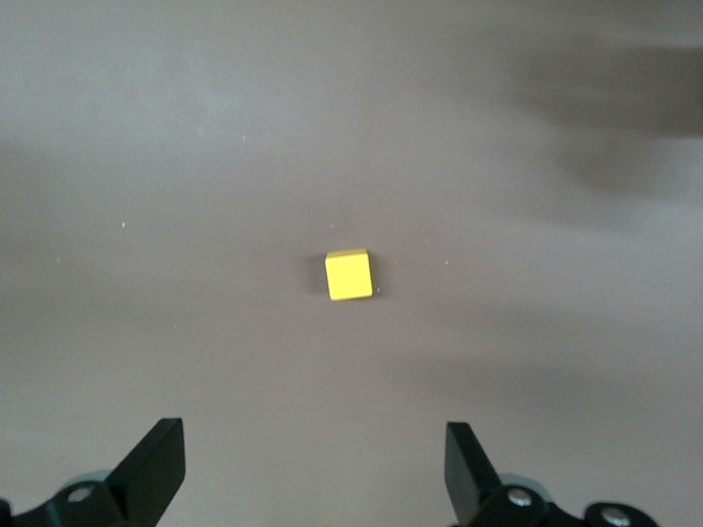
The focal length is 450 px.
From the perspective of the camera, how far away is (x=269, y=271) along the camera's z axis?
56.7cm

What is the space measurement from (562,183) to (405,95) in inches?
8.52

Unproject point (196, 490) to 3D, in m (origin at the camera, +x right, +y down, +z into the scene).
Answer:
(-0.224, 0.328, 0.633)

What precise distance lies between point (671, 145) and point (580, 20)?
0.594 ft

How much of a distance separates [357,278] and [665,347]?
1.347ft

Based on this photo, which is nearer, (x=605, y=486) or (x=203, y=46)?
(x=203, y=46)

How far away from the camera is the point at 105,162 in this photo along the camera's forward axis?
0.55m

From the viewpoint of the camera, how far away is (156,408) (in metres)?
0.61

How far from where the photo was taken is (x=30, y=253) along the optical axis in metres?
0.57

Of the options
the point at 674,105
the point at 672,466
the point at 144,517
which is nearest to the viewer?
the point at 144,517

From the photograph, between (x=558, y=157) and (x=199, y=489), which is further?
(x=199, y=489)

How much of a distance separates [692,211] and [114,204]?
70.9 cm

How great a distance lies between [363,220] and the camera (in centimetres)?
55.1

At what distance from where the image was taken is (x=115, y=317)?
586 millimetres

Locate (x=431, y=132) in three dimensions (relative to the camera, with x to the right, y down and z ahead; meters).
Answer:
(0.094, -0.155, 0.529)

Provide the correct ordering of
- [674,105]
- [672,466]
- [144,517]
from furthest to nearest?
[672,466]
[674,105]
[144,517]

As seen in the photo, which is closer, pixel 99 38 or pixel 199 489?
pixel 99 38

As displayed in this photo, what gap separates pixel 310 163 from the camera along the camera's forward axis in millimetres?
540

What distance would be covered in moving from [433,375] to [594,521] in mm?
504

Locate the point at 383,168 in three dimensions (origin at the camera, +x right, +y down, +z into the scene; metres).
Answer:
(0.038, -0.113, 0.539)

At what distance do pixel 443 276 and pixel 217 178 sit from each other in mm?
305

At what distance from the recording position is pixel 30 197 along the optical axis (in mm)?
559

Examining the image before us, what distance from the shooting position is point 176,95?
1.739ft
